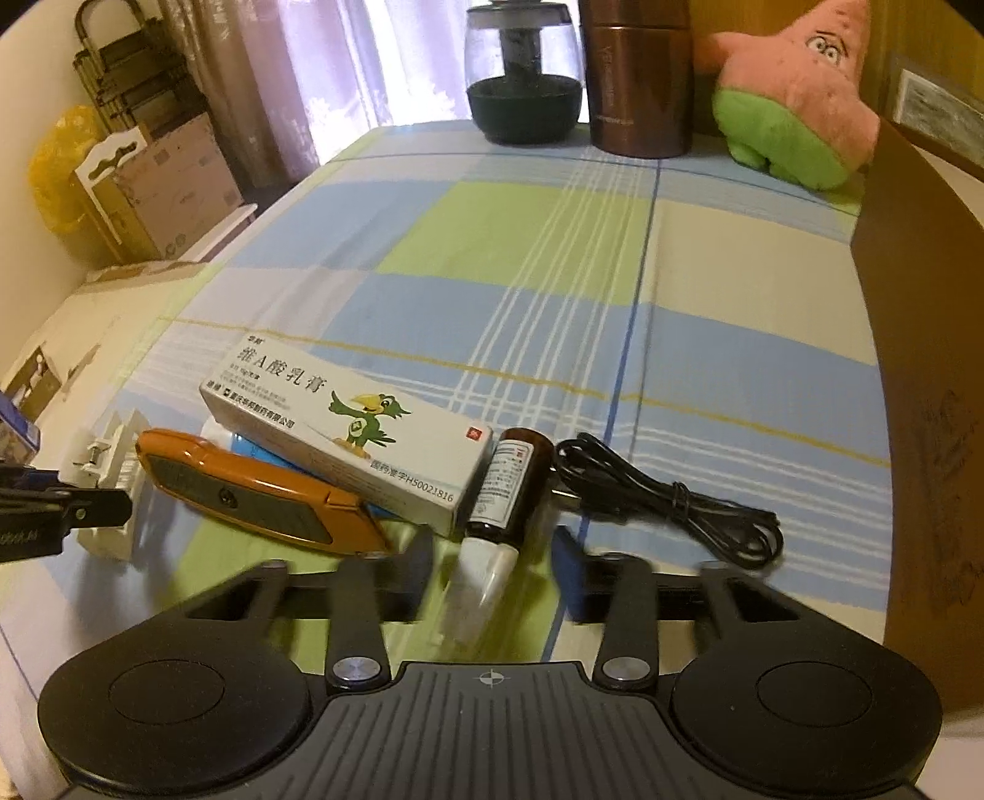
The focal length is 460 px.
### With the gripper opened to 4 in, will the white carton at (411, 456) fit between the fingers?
yes

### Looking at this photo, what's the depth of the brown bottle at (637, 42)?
28.9 cm

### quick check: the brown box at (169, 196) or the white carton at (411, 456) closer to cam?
the white carton

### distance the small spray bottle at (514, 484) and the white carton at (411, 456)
3.9 cm

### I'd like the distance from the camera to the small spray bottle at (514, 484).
16.7 cm

